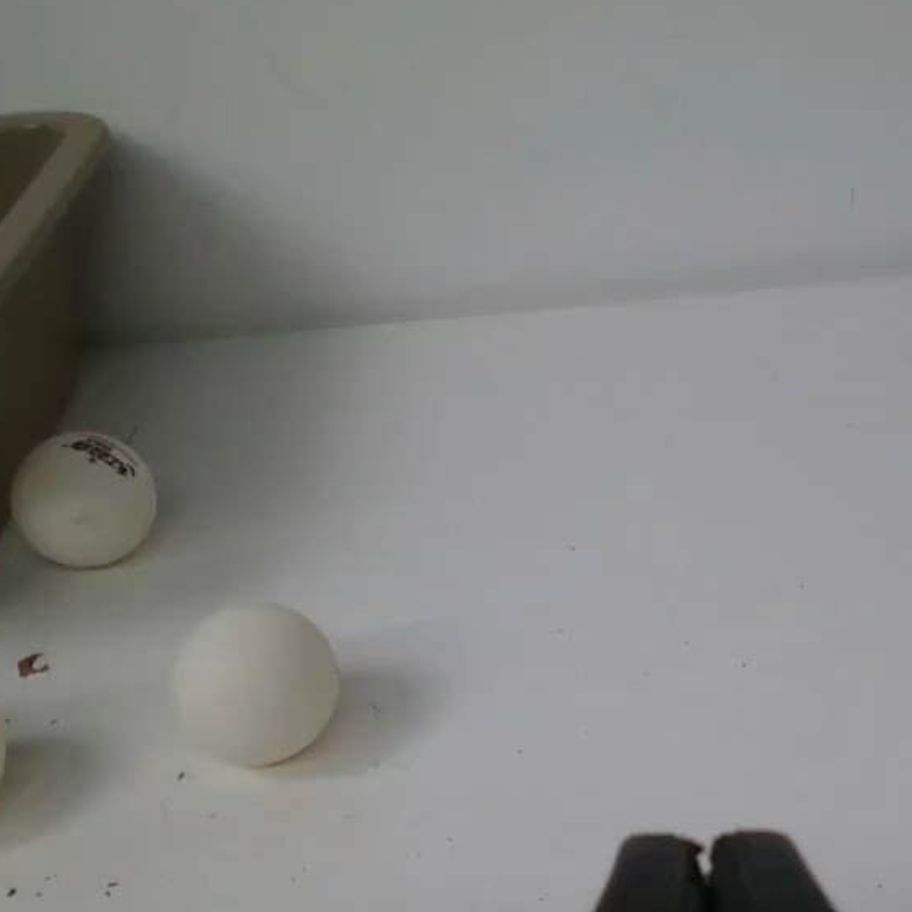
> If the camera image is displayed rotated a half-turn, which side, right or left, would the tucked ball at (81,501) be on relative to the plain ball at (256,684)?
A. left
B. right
B
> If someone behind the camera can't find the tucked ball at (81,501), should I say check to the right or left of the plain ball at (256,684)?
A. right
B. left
B
